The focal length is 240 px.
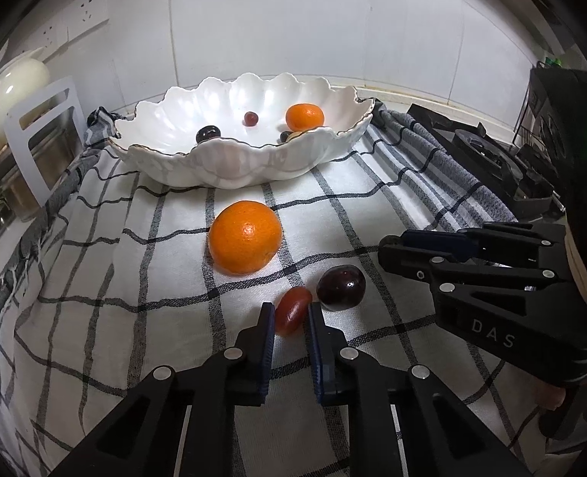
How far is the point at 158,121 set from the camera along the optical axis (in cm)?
23.8

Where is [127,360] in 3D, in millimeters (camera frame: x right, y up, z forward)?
(-99, -71, 99)

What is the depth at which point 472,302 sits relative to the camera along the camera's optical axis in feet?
0.215

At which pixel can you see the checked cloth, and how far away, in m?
(159, 295), 0.132 m

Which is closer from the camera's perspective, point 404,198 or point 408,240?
point 408,240

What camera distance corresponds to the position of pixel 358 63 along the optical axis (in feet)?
1.101

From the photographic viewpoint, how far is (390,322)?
0.415 ft

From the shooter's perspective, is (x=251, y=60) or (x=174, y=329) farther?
(x=251, y=60)

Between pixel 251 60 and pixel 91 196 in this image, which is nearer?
pixel 91 196

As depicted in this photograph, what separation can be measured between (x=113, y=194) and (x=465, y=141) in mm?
431

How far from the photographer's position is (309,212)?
0.187 meters

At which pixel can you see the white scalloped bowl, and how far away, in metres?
(232, 168), 0.146 metres

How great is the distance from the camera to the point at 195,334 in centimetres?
11.7

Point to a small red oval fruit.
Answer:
(293, 308)

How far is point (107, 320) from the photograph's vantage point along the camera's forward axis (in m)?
0.114

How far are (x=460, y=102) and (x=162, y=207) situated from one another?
681 mm

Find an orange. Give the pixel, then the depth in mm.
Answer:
(244, 242), 124 mm

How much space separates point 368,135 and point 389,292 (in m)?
0.220

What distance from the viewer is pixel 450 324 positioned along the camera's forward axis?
2.94 inches

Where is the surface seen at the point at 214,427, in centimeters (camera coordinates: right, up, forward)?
(-1.9, -4.6, 4.1)

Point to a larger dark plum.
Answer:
[340, 288]

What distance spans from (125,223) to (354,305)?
190 mm
